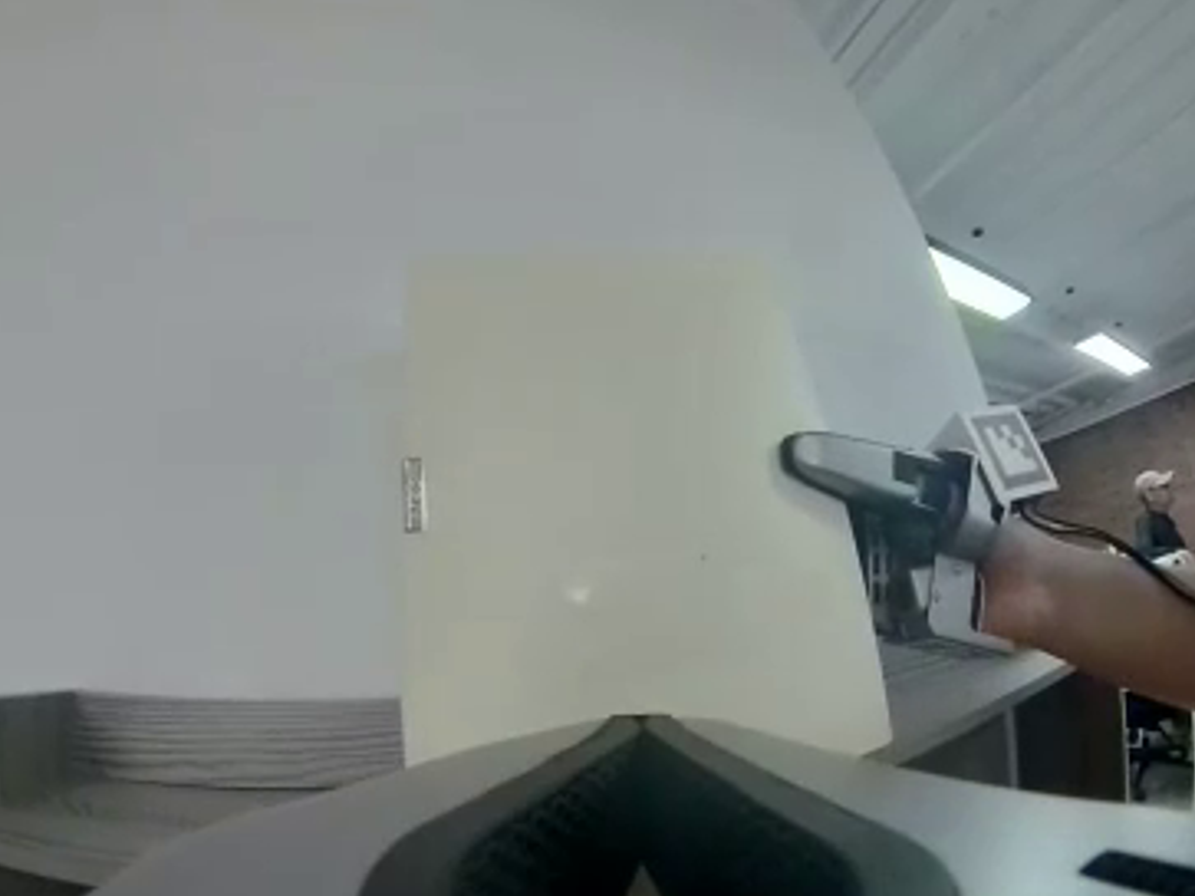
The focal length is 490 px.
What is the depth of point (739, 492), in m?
0.263
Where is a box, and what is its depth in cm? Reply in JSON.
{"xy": [617, 515], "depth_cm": 24.6}
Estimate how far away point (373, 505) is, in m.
0.321
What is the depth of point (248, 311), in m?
0.326
